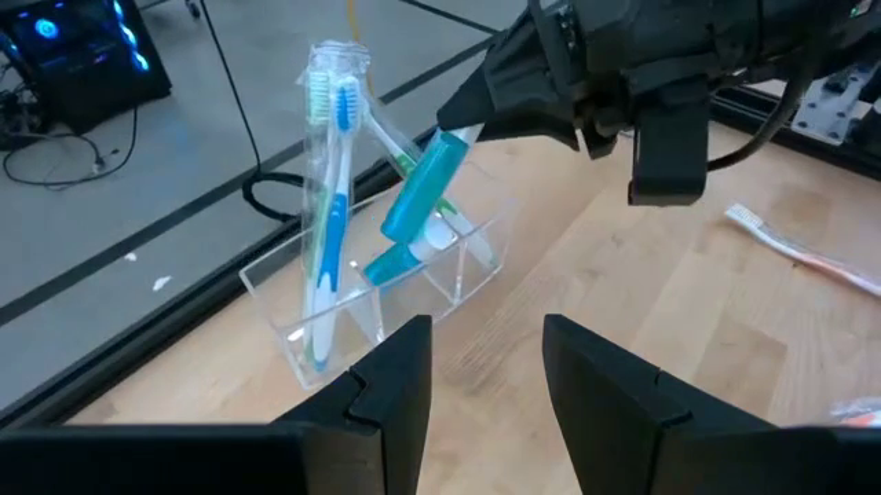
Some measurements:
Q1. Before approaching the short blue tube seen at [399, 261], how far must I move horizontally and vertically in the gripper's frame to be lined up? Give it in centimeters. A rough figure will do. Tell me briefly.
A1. Shift 4 centimeters to the left and 4 centimeters down.

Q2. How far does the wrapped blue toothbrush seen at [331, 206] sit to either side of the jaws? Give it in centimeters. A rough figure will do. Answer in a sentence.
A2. The horizontal offset in the image from the tool tip to the wrapped blue toothbrush seen at [331, 206] is 7 centimeters to the left.

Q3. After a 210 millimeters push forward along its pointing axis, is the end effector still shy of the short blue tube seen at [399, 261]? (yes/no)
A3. No

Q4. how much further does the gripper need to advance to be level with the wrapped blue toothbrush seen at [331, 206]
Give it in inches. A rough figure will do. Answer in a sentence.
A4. The axial distance from the jaws to the wrapped blue toothbrush seen at [331, 206] is 5 inches.

